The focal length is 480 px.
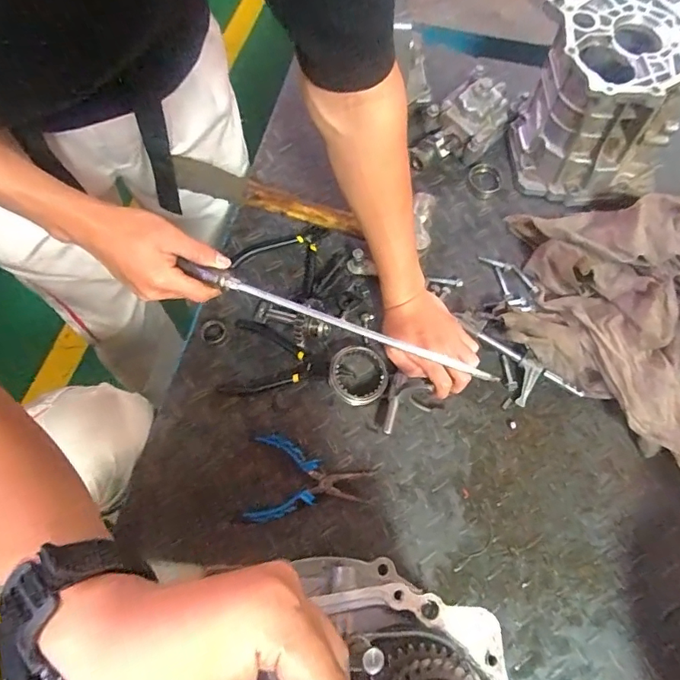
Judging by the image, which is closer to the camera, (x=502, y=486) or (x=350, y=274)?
(x=502, y=486)

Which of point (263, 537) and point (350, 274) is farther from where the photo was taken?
point (350, 274)

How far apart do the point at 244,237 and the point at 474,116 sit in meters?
0.376

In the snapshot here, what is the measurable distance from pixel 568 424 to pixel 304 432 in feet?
1.065

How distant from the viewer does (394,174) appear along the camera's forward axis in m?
0.447

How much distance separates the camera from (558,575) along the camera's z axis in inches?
19.73

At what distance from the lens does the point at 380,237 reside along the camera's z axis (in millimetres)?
507

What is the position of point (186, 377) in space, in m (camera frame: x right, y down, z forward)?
(-0.185, 0.048, 0.603)

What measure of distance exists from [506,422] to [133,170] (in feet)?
1.880

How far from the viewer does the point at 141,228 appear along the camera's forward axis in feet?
1.569

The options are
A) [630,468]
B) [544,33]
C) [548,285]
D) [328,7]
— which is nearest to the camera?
[328,7]

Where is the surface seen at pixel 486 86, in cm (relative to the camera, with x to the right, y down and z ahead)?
(21.4, -36.1, 69.0)

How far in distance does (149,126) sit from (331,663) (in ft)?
1.951

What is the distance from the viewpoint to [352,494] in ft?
1.760

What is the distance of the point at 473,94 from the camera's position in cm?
70.0

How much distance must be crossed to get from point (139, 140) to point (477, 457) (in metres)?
0.554

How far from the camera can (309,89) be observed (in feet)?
1.309

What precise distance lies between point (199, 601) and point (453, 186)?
65.7cm

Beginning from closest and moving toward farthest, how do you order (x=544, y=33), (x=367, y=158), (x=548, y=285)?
(x=367, y=158)
(x=548, y=285)
(x=544, y=33)

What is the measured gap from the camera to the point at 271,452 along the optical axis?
1.871 ft

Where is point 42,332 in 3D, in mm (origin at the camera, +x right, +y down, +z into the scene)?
(-1055, -18, 1827)

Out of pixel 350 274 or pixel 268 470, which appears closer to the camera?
pixel 268 470

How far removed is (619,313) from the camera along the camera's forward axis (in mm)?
583
